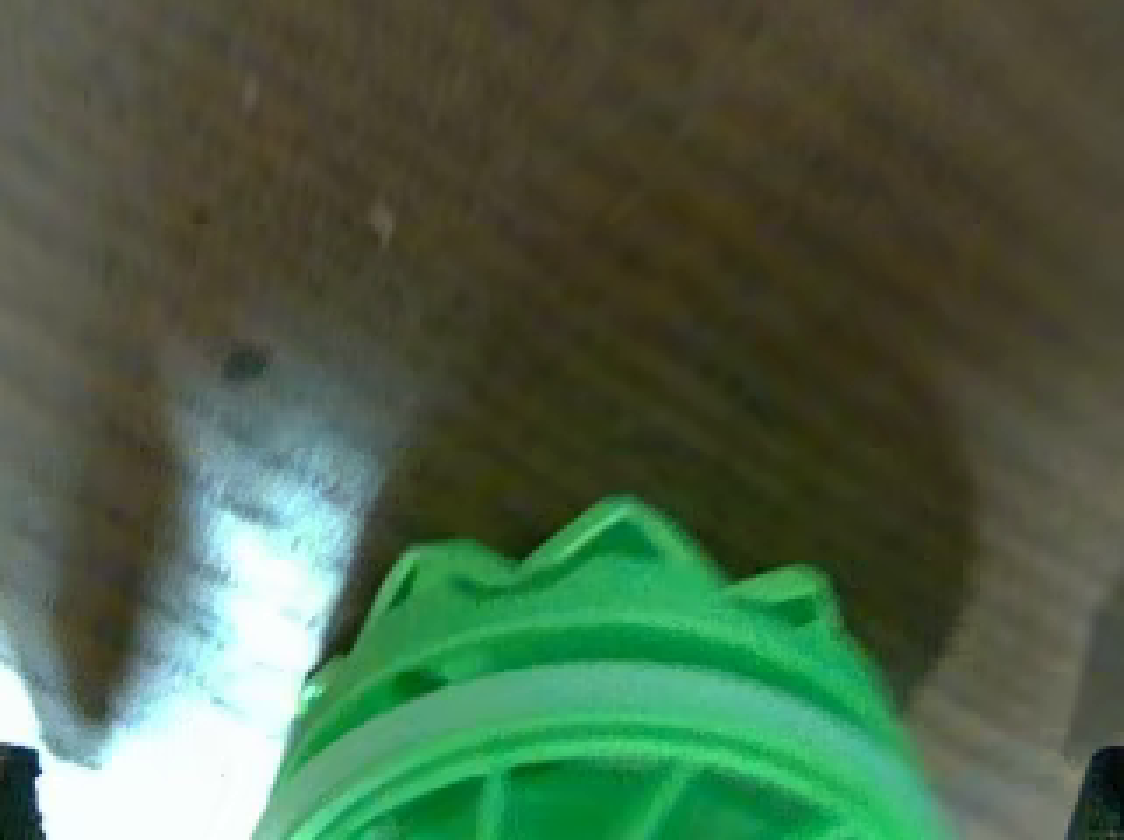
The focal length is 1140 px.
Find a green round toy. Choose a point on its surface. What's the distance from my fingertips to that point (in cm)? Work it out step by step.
Where the fingertips would meet: pixel (530, 808), depth ≈ 9.5 cm
Green round toy: pixel (597, 838), depth ≈ 7.1 cm
Forward = object depth − fingertip depth = 7.1 − 9.5 = -2.4 cm
Right of the fingertips ≈ 0.4 cm
Down from the fingertips ≈ -0.7 cm
Total distance = √(forward² + right² + down²) = √((-2.4)² + 0.4² + (-0.7)²) = 2.5 cm
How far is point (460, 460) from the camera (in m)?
0.09
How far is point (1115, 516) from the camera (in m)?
0.09
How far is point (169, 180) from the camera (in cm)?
7.9
